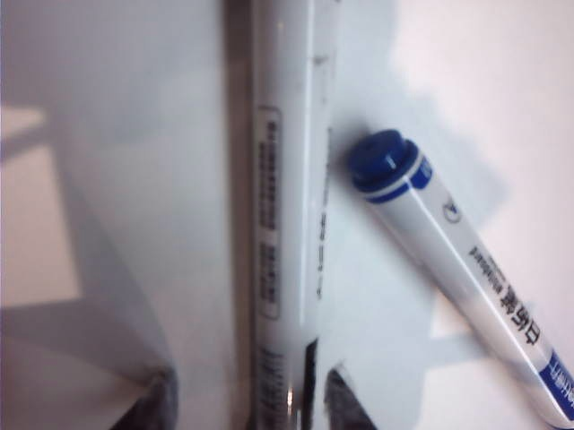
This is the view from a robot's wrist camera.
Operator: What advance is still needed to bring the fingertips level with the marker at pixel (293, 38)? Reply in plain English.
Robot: 1.0 cm ahead.
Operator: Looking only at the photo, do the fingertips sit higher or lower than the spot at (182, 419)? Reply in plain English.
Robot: In the photo, the fingertips appear higher than the spot at (182, 419).
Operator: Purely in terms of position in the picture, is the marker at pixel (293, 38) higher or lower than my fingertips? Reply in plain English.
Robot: In the picture, the marker at pixel (293, 38) appears higher than the fingertips.
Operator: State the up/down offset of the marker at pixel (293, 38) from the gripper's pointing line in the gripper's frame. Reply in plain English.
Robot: The marker at pixel (293, 38) is 7.1 cm up.
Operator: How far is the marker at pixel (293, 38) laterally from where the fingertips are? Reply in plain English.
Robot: Maybe 0.9 cm right.
